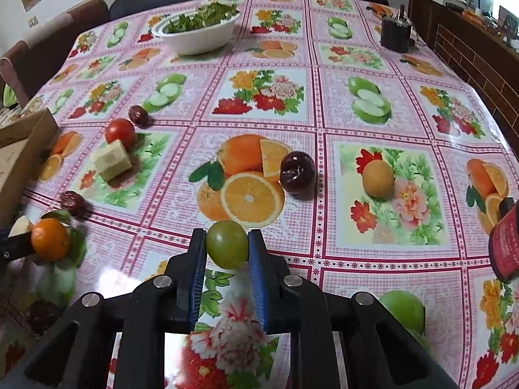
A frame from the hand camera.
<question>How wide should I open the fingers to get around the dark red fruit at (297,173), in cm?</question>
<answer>2.6</answer>
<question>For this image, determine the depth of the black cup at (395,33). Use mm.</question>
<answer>272</answer>
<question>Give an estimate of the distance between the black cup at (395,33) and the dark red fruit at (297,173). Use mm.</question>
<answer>358</answer>
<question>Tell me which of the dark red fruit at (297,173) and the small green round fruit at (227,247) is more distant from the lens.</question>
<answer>dark red fruit</answer>
